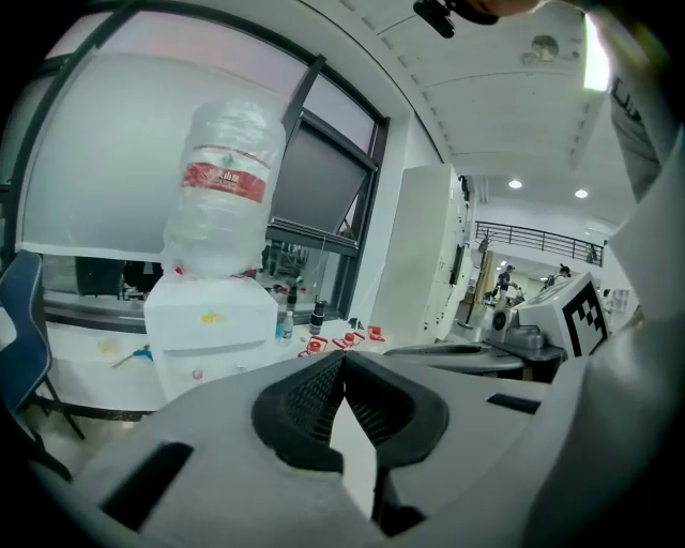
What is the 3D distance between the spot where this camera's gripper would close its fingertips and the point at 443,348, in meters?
0.11

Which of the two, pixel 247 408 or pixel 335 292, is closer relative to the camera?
pixel 247 408

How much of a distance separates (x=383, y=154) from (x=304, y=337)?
181.7 cm

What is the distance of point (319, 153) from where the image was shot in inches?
42.66

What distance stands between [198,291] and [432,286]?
1.21m

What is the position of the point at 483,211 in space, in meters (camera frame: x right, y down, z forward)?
(5.734, -2.446, 5.143)

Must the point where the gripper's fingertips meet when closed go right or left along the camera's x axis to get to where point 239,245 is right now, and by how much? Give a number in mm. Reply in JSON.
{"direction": "left", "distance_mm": 266}

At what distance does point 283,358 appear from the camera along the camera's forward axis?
32.69 inches

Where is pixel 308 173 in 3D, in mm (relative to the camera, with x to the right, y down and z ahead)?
(-254, -732, 1093)

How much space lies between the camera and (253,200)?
338mm

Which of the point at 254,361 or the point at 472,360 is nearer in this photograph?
the point at 472,360

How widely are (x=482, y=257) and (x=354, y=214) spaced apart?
8.610 feet

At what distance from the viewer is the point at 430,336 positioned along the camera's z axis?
1.41 meters

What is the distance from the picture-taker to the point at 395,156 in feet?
4.30

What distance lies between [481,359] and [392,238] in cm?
129.9

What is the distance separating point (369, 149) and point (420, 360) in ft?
6.10

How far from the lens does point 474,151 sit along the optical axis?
5.436ft

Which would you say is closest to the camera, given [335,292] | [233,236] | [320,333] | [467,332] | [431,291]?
[233,236]

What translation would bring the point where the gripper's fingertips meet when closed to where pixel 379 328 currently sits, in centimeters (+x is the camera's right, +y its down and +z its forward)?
(27.7, 38.8, 108.6)

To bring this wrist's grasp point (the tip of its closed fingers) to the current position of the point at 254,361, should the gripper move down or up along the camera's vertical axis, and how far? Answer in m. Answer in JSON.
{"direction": "down", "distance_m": 0.193}

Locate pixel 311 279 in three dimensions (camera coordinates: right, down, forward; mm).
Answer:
(-294, 83, 1526)

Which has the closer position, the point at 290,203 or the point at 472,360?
the point at 472,360

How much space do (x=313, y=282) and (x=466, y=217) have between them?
1.83m

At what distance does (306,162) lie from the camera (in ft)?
3.44

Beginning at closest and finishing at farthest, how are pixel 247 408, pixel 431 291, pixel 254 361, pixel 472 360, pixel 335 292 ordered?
pixel 247 408 → pixel 472 360 → pixel 254 361 → pixel 431 291 → pixel 335 292

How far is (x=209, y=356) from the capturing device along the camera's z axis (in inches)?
11.07

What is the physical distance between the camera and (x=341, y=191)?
133.7cm
